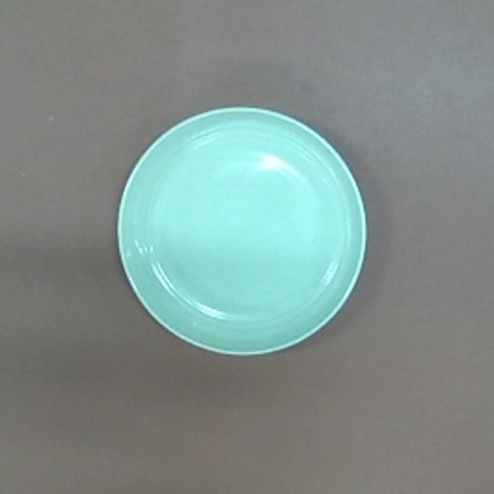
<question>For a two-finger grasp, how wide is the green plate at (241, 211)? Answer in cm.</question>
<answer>My estimate is 20 cm.</answer>
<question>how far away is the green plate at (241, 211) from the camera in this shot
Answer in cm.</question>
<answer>It's roughly 59 cm from the lens.</answer>
